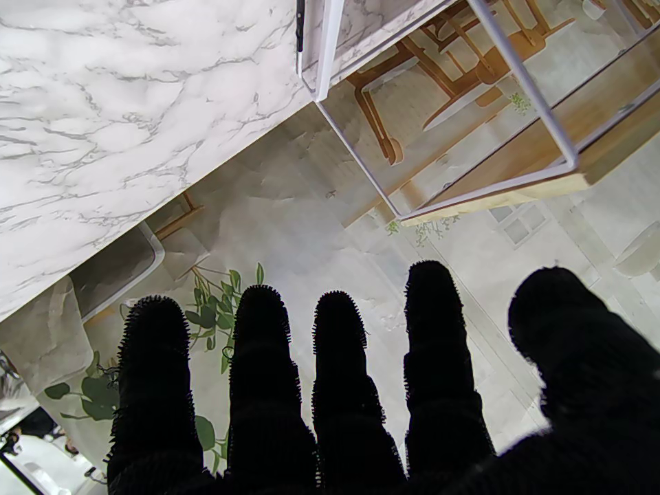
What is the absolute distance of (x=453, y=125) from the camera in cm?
68.4

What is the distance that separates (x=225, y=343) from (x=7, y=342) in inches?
13.76

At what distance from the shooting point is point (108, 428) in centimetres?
62.9

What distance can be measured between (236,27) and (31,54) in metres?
0.12

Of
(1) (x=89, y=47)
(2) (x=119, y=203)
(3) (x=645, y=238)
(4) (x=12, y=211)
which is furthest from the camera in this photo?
(3) (x=645, y=238)

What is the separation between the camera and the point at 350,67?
441 millimetres

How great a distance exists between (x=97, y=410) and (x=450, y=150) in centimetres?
74.6

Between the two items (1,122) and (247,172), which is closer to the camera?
(1,122)

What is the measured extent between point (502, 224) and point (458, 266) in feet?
0.38

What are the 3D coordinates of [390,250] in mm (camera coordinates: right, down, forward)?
(109, 6, 659)

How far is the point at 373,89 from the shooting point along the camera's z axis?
0.69 metres

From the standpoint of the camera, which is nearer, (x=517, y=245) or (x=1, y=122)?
(x=1, y=122)

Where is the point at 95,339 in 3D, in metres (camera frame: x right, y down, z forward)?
(-0.385, 0.152, 0.646)

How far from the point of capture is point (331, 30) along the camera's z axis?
0.868ft

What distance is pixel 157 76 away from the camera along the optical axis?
0.791 feet

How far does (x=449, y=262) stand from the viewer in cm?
66.0

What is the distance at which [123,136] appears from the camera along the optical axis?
0.912 ft

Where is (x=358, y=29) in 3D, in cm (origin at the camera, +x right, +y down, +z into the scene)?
(2.9, -21.4, 37.0)

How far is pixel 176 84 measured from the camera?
0.26 metres

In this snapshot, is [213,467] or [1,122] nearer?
[1,122]

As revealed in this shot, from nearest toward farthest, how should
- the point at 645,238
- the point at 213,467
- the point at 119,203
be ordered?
the point at 119,203, the point at 213,467, the point at 645,238

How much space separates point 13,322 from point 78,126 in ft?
1.90

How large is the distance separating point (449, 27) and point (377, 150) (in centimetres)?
28.2
